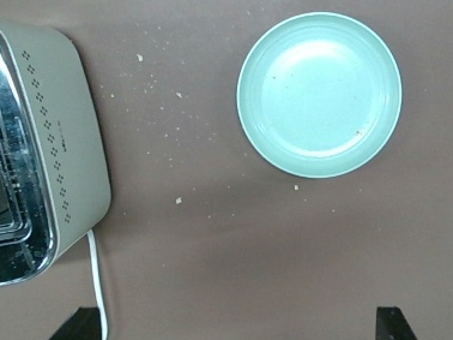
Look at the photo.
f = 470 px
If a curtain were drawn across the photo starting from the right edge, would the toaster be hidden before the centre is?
no
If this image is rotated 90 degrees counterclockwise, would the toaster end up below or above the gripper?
below
